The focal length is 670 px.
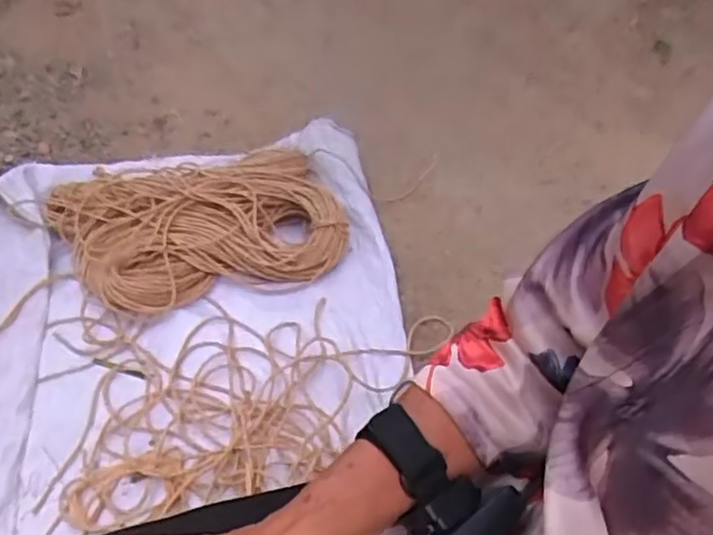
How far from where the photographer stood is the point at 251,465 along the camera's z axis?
0.92m

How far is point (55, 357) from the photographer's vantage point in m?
1.06

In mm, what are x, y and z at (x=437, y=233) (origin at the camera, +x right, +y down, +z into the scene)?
(152, -63, 1261)

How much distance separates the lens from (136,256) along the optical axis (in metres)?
1.14

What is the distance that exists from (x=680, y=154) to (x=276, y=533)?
0.859 feet

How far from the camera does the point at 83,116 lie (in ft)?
5.14

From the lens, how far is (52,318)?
1.11 meters

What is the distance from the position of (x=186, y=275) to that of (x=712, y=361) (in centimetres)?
100.0

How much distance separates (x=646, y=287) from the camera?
0.955ft

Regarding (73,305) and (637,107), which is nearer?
(73,305)

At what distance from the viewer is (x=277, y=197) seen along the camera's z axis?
123.1cm

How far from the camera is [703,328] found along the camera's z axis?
0.28 metres

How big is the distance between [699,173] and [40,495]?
91.1cm

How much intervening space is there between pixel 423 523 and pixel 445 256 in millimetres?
903

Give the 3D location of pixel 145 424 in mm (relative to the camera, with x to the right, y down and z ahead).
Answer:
(-310, 232, 989)

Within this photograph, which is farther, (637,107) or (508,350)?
(637,107)

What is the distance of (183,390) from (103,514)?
0.700ft

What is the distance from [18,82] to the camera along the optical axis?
162.5 centimetres

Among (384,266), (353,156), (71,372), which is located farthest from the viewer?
(353,156)

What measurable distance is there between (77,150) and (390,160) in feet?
2.28

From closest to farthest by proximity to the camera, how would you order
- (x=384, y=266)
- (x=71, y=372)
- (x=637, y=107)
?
(x=71, y=372) < (x=384, y=266) < (x=637, y=107)

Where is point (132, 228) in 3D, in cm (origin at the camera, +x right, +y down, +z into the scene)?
(-39.6, -6.9, 118.9)

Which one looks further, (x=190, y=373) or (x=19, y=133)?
(x=19, y=133)
